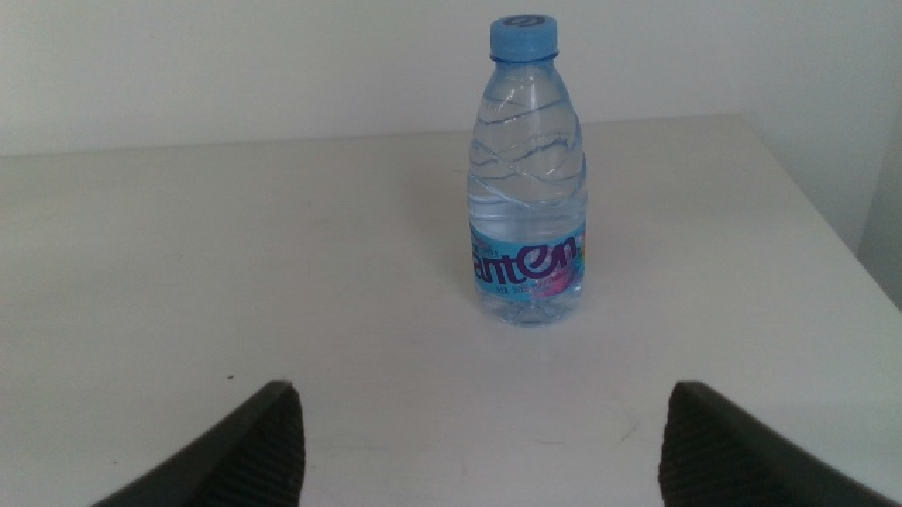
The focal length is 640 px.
Straight-line distance, gripper fingertips to the bottle?
A) 20.8 centimetres
B) 11.5 centimetres
Answer:
A
In the wrist image, what vertical offset does the blue cap have from the end effector's pointing axis?
A) 6.4 centimetres down
B) 6.4 centimetres up
Answer:
B
How much more forward travel do the fingers need to be level with the blue cap?
A) 34.2 centimetres
B) 19.8 centimetres
Answer:
B
Is the blue cap sitting left or right of the fingertips?
A) left
B) right
Answer:
B
